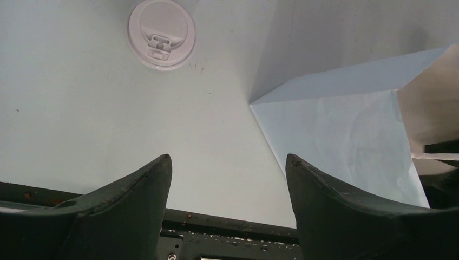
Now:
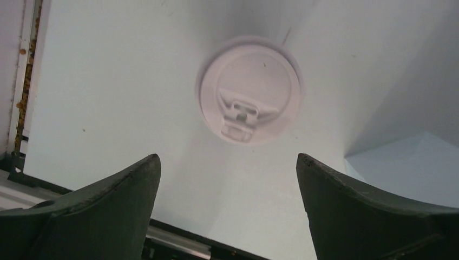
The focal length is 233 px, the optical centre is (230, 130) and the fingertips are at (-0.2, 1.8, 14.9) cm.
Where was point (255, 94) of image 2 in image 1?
[166, 29]
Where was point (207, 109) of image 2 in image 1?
[135, 39]
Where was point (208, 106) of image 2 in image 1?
[135, 37]
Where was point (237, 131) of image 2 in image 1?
[158, 53]
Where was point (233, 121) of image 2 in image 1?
[154, 48]
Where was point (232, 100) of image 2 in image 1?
[151, 34]
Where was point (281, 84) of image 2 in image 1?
[181, 22]
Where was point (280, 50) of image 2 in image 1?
[176, 2]
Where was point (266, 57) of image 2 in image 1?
[167, 4]
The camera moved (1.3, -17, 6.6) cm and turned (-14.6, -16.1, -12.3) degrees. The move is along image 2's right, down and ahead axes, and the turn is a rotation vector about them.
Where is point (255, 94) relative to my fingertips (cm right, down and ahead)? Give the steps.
In image 1: (166, 29)
Lens distortion: small
With the camera's turn undone = (166, 29) rotated by (14.6, 16.1, 12.3) degrees = (261, -54)
Parallax in y = -54 - 94 = -148 px
Pixels from centre = -54 - 130 = -184 px
Depth = (focal length × move down - pixels from centre × move ahead) / parallax = (233 × (-17) - (-184) × 6.6) / (-148) = (-3961 - (-1214.4)) / (-148) = -2746.6 / (-148) = 18.6 cm
Right of the camera = (x - centre x) × depth / focal length = (255 - 230) × 18.6 / 233 = 2.0 cm
Down from the camera = (y - centre y) × depth / focal length = (94 - 130) × 18.6 / 233 = -2.9 cm
From the fingertips = (right, down, depth) - fingertips = (2.0, -2.9, 18.6) - (-0.2, 1.8, 14.9) = (2.2, -4.7, 3.7) cm
Between the fingers? no
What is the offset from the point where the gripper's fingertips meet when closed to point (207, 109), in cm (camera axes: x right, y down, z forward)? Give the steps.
In image 1: (135, 39)
Lens distortion: small
With the camera's turn undone = (135, 39) rotated by (14.6, 16.1, 12.3) degrees = (226, -43)
Parallax in y = -43 - 109 = -152 px
Pixels from centre = -43 - 130 = -173 px
Depth = (focal length × move down - pixels from centre × move ahead) / parallax = (233 × (-17) - (-173) × 6.6) / (-152) = (-3961 - (-1141.8)) / (-152) = -2819.2 / (-152) = 18.5 cm
Right of the camera = (x - centre x) × depth / focal length = (207 - 230) × 18.5 / 233 = -1.8 cm
Down from the camera = (y - centre y) × depth / focal length = (109 - 130) × 18.5 / 233 = -1.7 cm
From the fingertips = (right, down, depth) - fingertips = (-1.8, -1.7, 18.5) - (-0.2, 1.8, 14.9) = (-1.6, -3.5, 3.6) cm
Between the fingers? no
